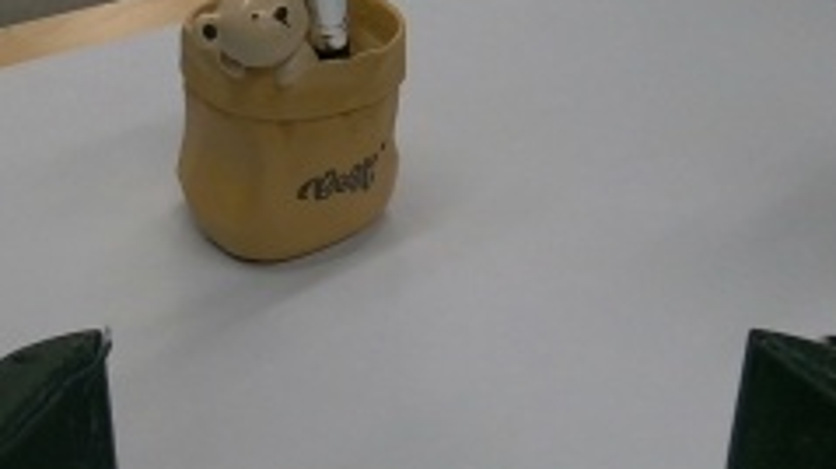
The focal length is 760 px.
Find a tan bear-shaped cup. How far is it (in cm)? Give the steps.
Position in the image: (288, 159)
Opposite edges: (188, 104), (398, 110)
Size in pixels = √((398 - 188)² + (110 - 104)²) = 210 px
Real size ≈ 7.4 cm
Distance = focal length · real size / size in pixels = 760 · 7.4 / 210 = 26.8 cm
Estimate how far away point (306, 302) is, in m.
0.274
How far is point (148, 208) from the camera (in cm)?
31.1
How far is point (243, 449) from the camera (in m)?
0.227
